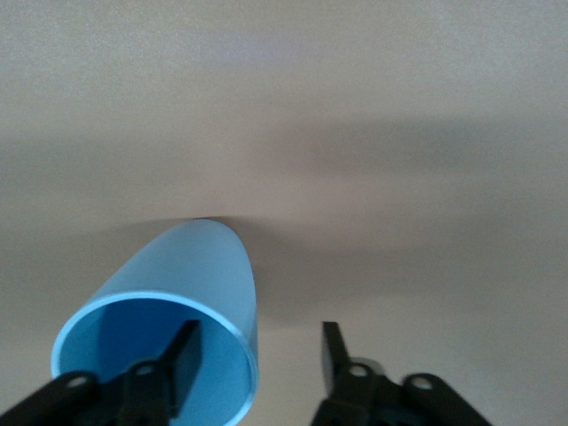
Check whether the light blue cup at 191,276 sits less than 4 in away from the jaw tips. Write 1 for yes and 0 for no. 1
